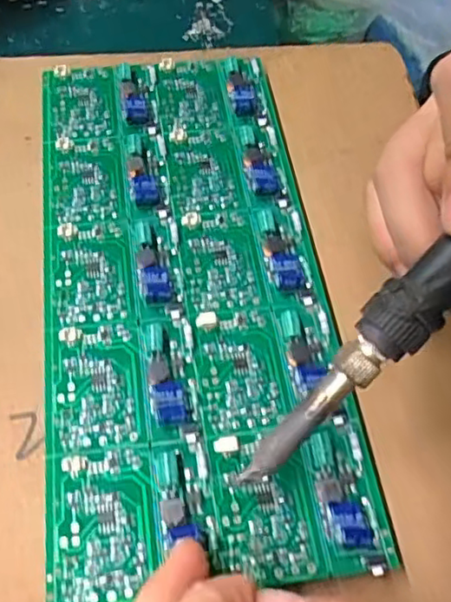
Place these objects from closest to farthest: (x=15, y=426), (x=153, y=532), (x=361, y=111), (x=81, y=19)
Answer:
(x=153, y=532) < (x=15, y=426) < (x=361, y=111) < (x=81, y=19)

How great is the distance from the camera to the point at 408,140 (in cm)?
19.9

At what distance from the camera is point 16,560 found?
0.657ft

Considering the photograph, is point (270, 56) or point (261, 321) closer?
point (261, 321)

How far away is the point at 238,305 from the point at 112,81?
0.126m

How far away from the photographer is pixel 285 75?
30.7 centimetres

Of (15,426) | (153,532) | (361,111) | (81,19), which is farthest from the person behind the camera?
(81,19)

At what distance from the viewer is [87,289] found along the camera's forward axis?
0.763ft

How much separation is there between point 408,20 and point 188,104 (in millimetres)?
732

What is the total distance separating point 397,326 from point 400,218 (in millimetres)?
41

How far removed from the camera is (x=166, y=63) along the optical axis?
286 millimetres

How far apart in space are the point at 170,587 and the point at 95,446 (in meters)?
0.058

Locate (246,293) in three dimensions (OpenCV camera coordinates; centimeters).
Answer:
(0.8, -0.3, 23.8)

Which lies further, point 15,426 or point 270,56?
point 270,56

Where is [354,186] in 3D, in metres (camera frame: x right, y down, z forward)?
(0.056, -0.051, 0.271)

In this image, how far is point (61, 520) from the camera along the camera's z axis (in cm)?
19.8

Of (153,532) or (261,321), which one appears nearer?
(153,532)

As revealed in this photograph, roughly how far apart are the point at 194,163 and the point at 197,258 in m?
0.047

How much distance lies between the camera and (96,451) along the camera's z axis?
20.7 cm

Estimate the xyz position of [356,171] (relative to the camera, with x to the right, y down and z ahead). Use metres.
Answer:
(0.059, -0.058, 0.275)

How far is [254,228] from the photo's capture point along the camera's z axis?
0.250 metres

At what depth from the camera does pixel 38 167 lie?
0.267 m

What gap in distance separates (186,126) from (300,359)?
11.7cm
